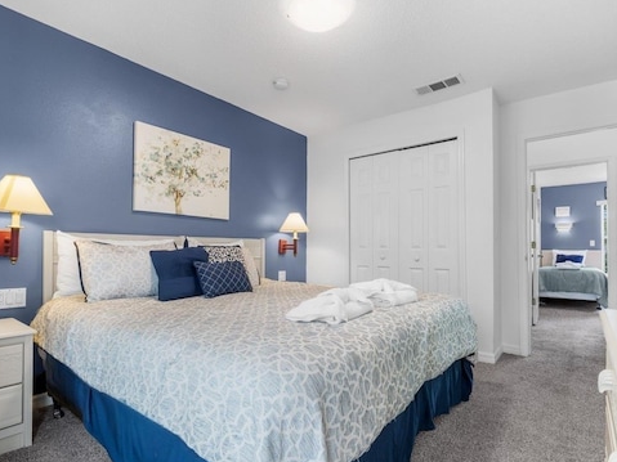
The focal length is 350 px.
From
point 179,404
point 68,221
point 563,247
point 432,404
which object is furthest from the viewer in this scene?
point 563,247

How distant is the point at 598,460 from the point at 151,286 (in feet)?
8.87

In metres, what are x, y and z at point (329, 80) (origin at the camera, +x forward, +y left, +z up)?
(3.21, -0.18, 1.33)

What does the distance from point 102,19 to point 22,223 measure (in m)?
1.44

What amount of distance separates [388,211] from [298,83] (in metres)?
1.71

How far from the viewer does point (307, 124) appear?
4.30m

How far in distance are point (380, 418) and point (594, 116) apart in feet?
11.4

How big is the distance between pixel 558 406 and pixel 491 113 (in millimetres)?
2440

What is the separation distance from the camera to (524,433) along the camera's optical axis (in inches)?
79.1

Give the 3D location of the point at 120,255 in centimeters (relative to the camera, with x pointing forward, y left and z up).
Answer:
(233, 126, -17)

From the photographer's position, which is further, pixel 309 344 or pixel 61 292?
pixel 61 292

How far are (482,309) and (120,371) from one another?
3.05 meters

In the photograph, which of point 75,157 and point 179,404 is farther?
point 75,157

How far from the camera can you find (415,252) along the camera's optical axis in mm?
3828

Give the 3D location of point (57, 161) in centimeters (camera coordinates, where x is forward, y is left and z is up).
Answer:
(241, 174, 48)

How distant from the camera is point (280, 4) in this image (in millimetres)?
2216

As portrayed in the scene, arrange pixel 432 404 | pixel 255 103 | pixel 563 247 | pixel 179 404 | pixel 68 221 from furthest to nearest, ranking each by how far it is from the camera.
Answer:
pixel 563 247
pixel 255 103
pixel 68 221
pixel 432 404
pixel 179 404

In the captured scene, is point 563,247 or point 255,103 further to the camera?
point 563,247

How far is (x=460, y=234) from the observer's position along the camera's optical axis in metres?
3.50

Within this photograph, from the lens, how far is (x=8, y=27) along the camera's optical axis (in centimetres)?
224

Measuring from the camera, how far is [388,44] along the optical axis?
2.66m

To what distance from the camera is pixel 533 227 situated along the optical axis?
15.8ft

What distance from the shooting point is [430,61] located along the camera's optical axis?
2903mm
